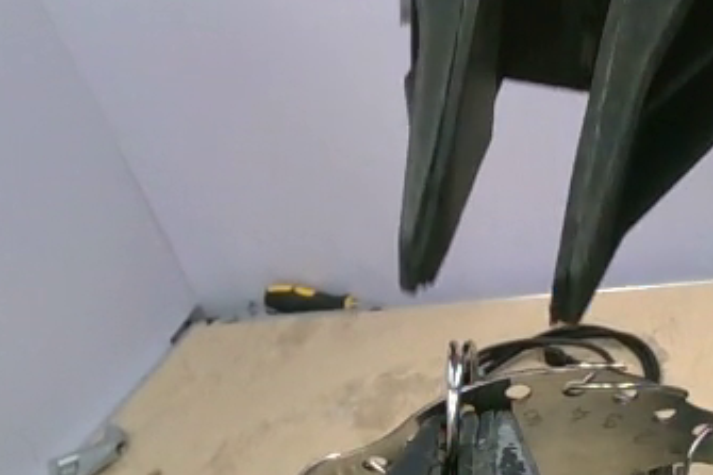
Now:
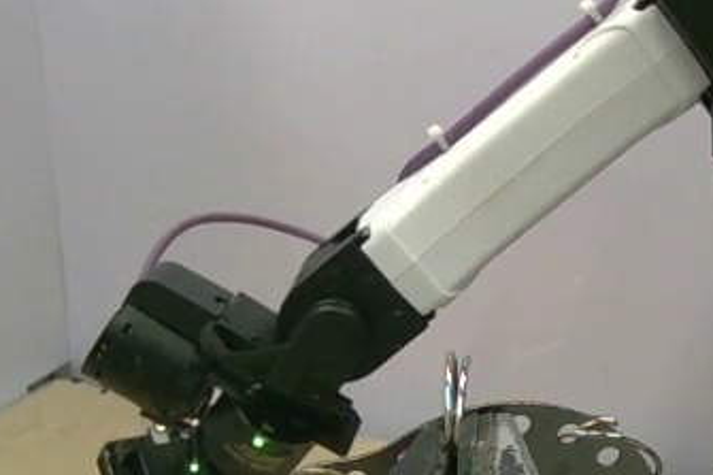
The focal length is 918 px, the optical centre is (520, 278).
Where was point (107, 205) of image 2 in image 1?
[173, 151]
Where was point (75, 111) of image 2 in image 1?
[107, 70]
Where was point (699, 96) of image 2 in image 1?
moved
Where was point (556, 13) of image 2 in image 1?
out of view
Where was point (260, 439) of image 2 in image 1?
moved
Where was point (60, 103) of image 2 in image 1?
[91, 66]
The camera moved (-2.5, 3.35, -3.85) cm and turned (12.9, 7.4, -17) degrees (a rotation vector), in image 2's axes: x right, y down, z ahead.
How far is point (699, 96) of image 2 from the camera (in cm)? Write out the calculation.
In image 1: it moved, so can't triangulate
Depth by eye ≈ 41.7 cm
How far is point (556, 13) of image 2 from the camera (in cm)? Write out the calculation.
In image 1: out of view, so can't triangulate
Depth by eye ≈ 78.0 cm
